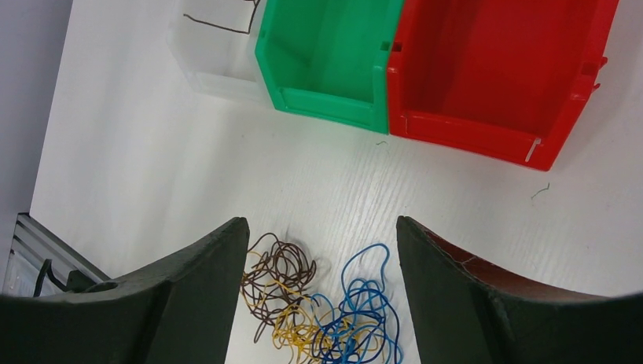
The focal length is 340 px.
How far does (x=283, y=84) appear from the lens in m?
0.323

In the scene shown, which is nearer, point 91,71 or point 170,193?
point 170,193

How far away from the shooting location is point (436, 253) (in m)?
0.098

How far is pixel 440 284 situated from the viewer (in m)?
0.092

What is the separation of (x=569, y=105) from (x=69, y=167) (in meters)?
0.677

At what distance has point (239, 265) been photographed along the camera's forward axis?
0.132 m

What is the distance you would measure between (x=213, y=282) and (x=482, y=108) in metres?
0.260

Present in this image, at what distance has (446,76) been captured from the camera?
0.294 metres

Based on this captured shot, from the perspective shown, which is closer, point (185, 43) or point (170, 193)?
point (185, 43)

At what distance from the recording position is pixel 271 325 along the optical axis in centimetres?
36.3

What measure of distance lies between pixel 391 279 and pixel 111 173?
444 millimetres

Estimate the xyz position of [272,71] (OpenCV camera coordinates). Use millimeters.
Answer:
(-44, -99, 306)

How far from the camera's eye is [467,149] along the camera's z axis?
258mm

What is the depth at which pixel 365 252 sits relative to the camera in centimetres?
32.4

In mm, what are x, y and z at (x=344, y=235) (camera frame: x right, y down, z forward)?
(23, 53, 335)

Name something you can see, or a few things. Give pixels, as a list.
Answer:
- brown strand (220, 27)

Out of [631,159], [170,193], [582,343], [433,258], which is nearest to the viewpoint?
[582,343]

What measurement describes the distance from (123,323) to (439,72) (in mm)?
300
